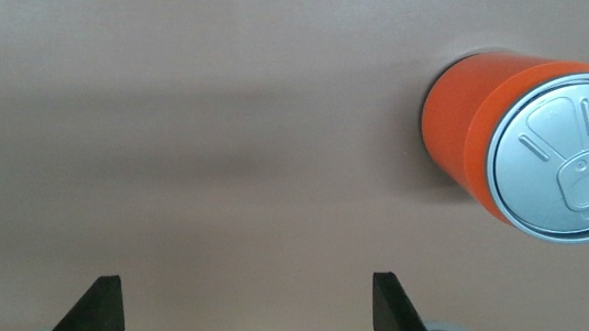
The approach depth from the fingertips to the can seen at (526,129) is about 23.4 cm.
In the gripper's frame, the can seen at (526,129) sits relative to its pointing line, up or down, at 2.9 cm up.
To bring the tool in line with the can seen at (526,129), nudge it right.
